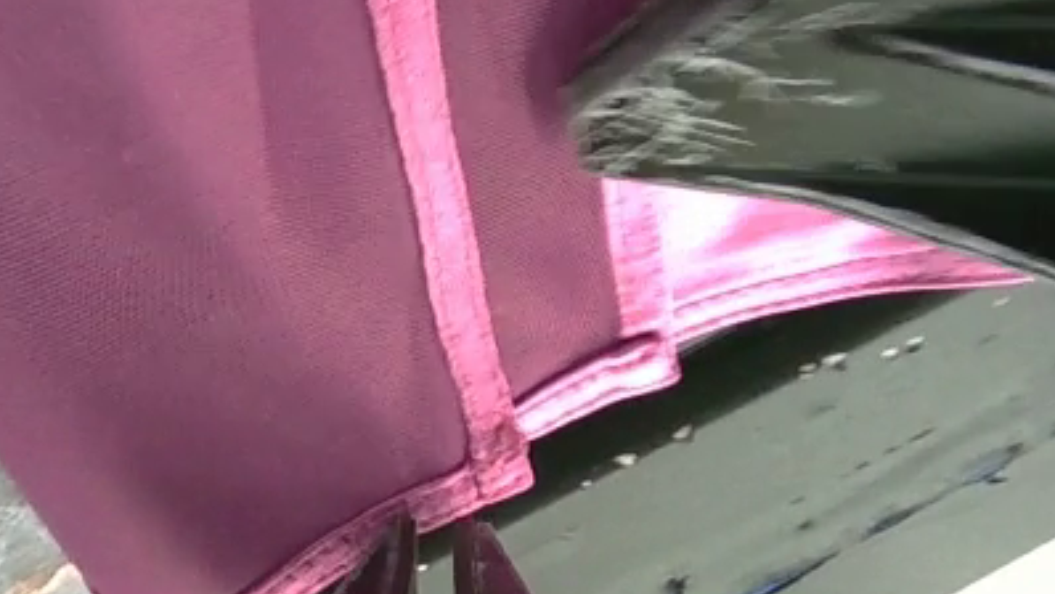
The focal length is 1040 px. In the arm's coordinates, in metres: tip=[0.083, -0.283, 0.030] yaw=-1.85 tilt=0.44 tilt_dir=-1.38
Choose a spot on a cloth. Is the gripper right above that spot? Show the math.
Cloth: at (160, 83)
Where the gripper would land: (416, 521)
Error right in the image ≈ -0.024 m
Error up in the image ≈ 0.068 m
Image right, in the arm's axes = (cos(yaw), sin(yaw)) = (cos(-1.85), sin(-1.85)) = (-0.276, -0.961)
Image up, in the arm's axes = (-sin(yaw), cos(yaw)) = (0.961, -0.276)
Move = error right × image right + error up × image up = -0.024 × (-0.276, -0.961) + 0.068 × (0.961, -0.276) = (0.072, 0.004) m
New position = tip + move = (0.083, -0.283) + (0.072, 0.004) = (0.155, -0.279) m
Length of the move = √(0.072² + 0.004²) = 0.072 m
Lined up (within 0.02 m)? 0.072 ≥ 0.02, so no
